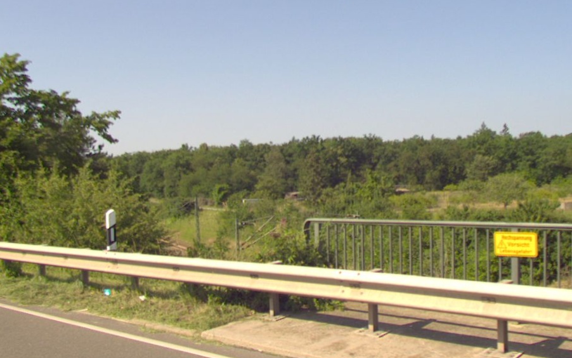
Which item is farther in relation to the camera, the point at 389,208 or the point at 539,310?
the point at 389,208

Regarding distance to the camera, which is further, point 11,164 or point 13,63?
point 13,63

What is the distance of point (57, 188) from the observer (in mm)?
17112

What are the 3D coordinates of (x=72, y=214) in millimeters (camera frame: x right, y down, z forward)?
(-5455, 881, 16073)

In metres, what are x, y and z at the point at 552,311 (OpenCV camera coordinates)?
(19.86, 9.62, 47.19)

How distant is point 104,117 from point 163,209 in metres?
9.08

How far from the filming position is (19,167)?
73.2 feet

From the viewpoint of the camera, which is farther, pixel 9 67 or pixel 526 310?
pixel 526 310

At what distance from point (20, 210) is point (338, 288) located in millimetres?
54424

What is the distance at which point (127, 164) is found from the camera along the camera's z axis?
54.9m

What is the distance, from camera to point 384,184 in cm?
7697

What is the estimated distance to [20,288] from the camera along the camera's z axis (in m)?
9.83

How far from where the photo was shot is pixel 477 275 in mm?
6434

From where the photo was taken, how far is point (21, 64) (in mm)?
23836

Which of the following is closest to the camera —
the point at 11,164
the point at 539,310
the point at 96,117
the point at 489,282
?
the point at 489,282

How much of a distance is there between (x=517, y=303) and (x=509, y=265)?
3159mm

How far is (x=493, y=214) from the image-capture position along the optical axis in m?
55.5

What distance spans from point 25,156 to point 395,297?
147 feet

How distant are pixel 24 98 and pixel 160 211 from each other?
10920mm

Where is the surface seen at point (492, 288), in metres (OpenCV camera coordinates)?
(1.82, 0.94, 5.58)

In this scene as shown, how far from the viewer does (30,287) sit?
974 centimetres

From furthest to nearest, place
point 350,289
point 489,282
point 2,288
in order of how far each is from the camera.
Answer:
point 350,289
point 2,288
point 489,282

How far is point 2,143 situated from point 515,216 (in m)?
43.8
